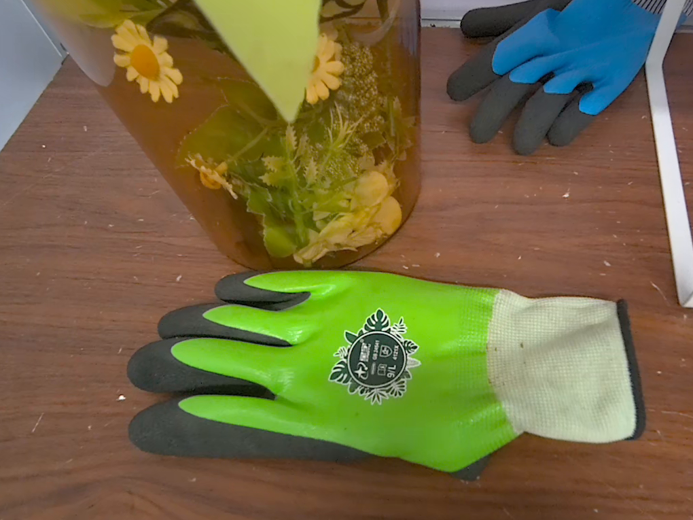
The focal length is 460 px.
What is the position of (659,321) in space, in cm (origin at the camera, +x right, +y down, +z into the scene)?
(16.6, 3.0, 21.6)

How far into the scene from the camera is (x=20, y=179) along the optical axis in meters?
0.364

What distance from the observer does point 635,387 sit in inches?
7.18

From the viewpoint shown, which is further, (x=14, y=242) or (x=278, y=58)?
(x=14, y=242)

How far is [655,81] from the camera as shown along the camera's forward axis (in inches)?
12.02

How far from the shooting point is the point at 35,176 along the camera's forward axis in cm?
36.4

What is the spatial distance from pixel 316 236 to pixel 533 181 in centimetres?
14.2

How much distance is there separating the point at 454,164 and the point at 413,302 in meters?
0.111

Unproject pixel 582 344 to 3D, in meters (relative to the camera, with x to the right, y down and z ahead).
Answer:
(0.112, 0.038, 0.199)

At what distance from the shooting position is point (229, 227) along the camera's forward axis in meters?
0.255

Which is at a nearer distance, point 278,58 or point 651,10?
point 278,58

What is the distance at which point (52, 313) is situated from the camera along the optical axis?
29.4 cm

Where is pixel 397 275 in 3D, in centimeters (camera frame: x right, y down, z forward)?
(3.0, 0.9, 25.3)

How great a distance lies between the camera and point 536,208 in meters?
0.270

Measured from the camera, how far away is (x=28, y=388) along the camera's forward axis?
0.882 feet

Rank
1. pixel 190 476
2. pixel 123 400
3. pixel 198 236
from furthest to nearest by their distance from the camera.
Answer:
pixel 198 236
pixel 123 400
pixel 190 476

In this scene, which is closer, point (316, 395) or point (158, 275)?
point (316, 395)

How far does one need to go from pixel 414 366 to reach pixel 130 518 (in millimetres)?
143

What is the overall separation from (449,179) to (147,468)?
0.223 meters

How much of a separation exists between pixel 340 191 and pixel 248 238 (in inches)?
2.29

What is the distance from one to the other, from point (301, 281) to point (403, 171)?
0.079 m

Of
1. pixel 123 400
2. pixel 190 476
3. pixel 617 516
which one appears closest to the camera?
pixel 617 516

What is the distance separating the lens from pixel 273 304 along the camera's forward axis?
0.827 feet
